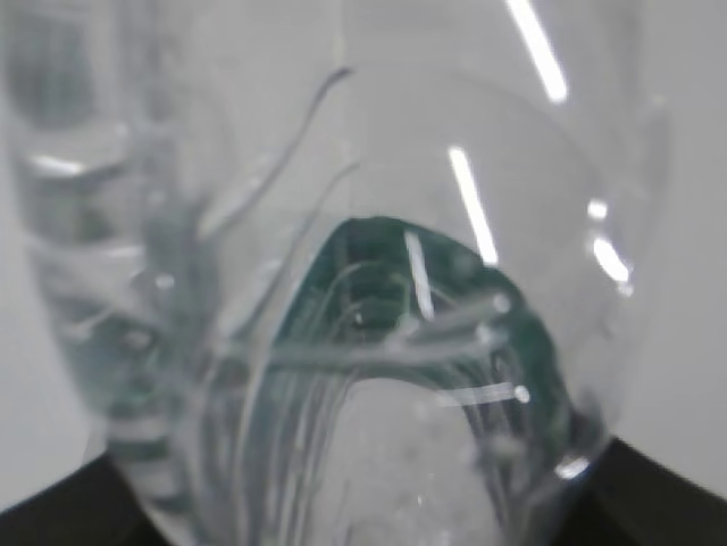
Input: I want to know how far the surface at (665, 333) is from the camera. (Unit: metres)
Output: 0.26 m from the camera.
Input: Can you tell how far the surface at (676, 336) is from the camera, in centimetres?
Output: The camera is 26 cm from the surface at (676, 336).
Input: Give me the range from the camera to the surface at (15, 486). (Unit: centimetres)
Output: It's 34 cm away.
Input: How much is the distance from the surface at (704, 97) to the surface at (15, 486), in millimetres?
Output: My estimate is 445 mm.
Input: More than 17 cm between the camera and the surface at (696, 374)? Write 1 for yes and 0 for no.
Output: 1
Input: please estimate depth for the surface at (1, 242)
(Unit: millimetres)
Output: Roughly 342 mm.
